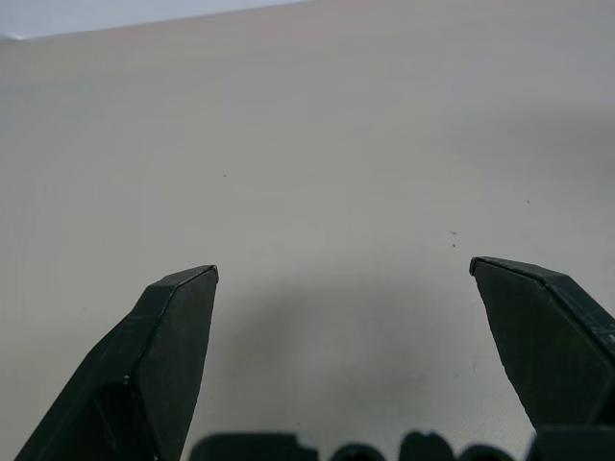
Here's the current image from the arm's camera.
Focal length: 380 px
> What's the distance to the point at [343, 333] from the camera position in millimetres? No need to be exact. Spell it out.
one hundred fifty-one millimetres
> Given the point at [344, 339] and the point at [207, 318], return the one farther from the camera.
the point at [344, 339]
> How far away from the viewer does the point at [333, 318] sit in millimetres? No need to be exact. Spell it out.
one hundred fifty-six millimetres
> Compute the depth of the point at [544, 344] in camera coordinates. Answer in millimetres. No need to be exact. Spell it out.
seventy-four millimetres
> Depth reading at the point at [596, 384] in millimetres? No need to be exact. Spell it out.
sixty-one millimetres
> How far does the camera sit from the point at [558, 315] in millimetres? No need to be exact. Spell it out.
seventy millimetres
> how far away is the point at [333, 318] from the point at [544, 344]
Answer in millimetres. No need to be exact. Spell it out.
ninety millimetres
